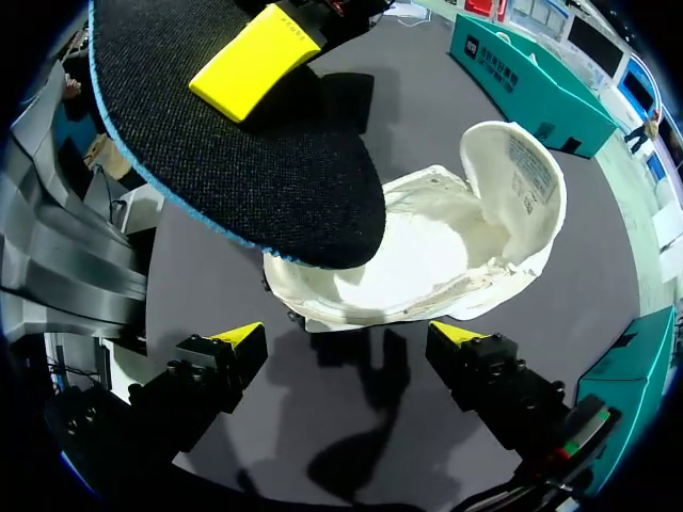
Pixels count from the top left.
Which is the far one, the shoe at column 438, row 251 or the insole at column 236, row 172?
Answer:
shoe
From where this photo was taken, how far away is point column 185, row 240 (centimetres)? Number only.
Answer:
25.4
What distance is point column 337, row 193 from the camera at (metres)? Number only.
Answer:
0.086
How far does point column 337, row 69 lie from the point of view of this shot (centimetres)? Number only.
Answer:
36.7
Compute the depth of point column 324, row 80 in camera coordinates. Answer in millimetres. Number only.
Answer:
350
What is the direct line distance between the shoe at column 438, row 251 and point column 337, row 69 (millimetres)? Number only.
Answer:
419
